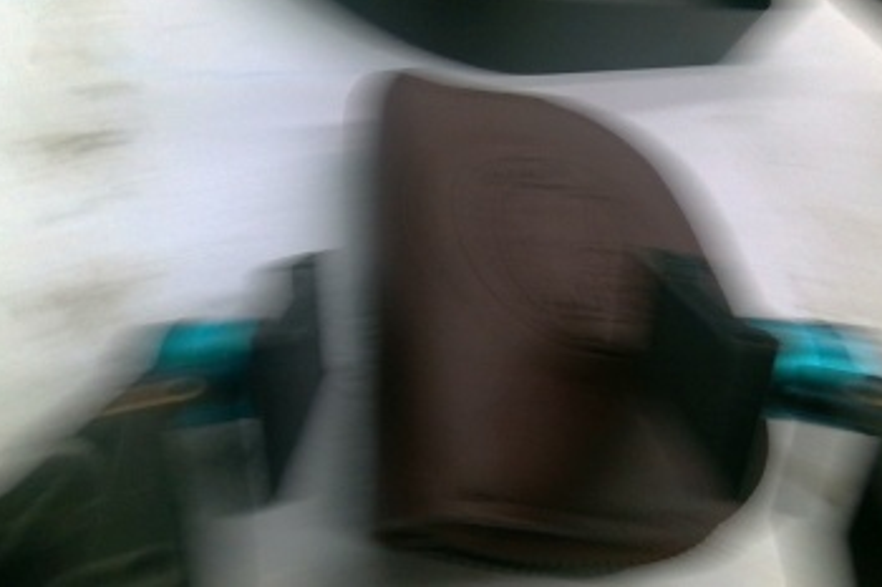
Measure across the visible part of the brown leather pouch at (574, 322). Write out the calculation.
True size ≈ 5.8 cm
Edge pixels: (381, 322), (737, 322)
Apparent size = 737 - 381 = 356 px
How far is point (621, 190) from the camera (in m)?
0.17
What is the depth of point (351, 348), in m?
0.10
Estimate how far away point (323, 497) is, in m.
0.08
